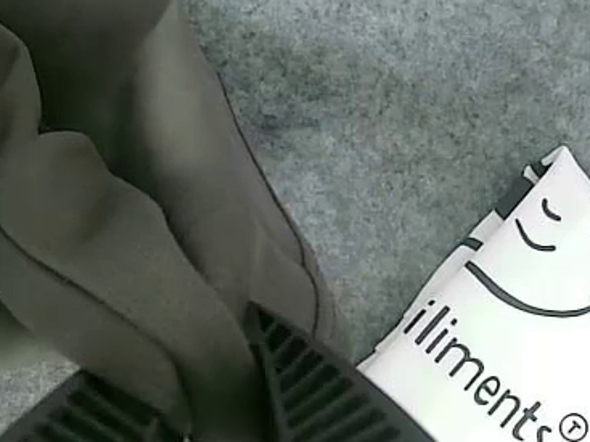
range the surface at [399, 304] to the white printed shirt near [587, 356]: 8.5 cm.
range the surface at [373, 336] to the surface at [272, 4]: 14.2 cm.
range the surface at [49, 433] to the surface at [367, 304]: 21.6 cm.
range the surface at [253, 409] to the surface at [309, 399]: 1.7 cm.
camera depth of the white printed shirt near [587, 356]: 31.5 cm.
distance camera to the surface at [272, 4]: 28.1 cm.
